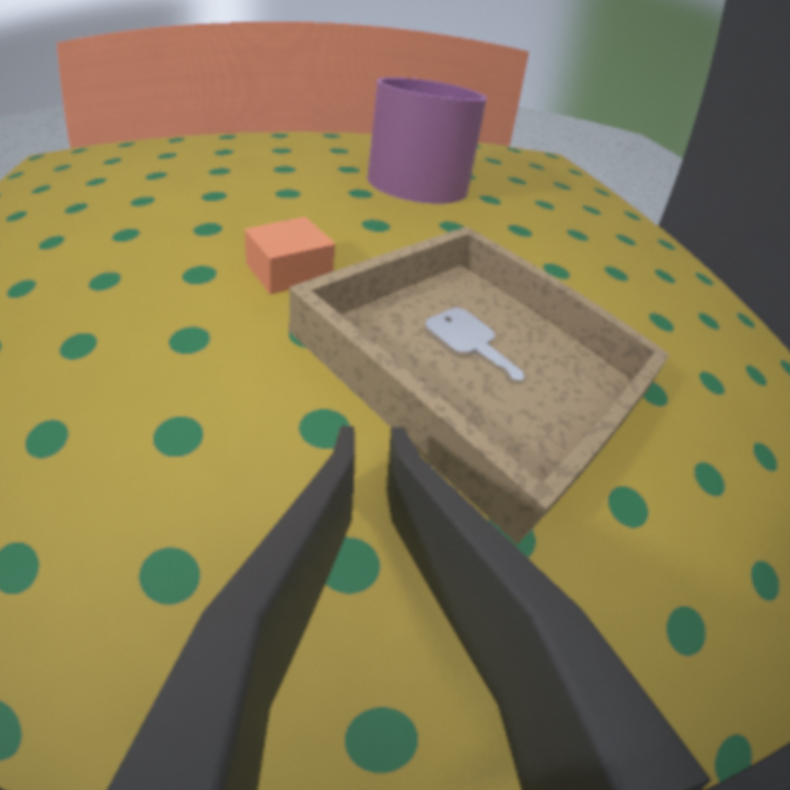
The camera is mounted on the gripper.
What move do the gripper fingers need, in their own frame, to reach the mug? Answer: 46 mm to the right, 145 mm up and 186 mm forward
In the photo, does the tray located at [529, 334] appear to the left of the hand? Answer: No
The key - right of the hand or not? Answer: Yes
L/R offset to the block from the tips? Answer: 36 mm to the left
